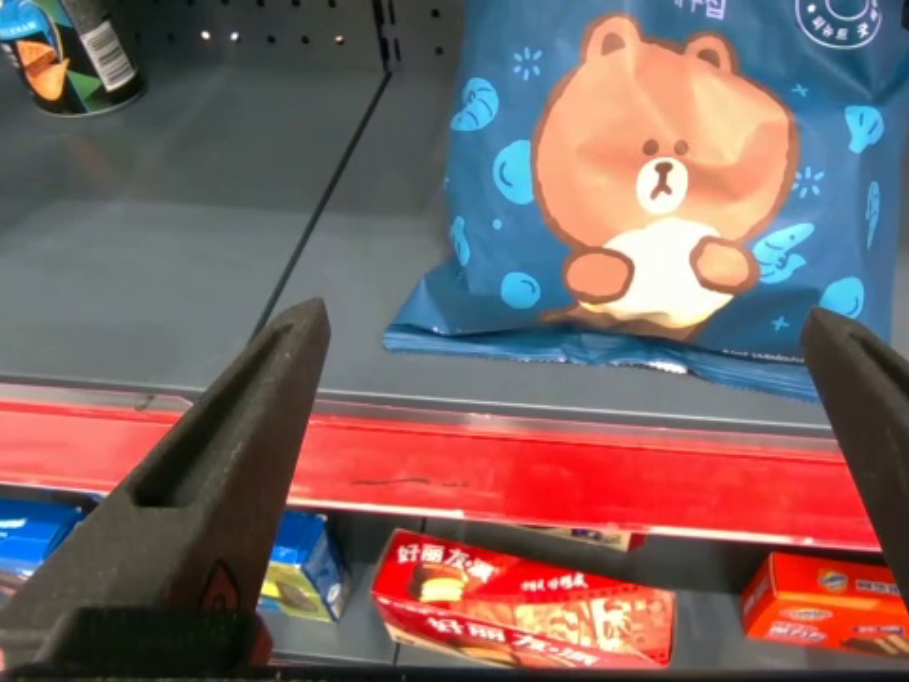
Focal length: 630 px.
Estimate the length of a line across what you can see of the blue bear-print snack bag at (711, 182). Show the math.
Real size ≈ 14.1 cm
Edges: (451, 151), (896, 205)
Apparent size = √((896 − 451)² + (205 − 151)²) = 448 px
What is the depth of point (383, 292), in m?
0.26
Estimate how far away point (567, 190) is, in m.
0.18
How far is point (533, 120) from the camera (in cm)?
17.6
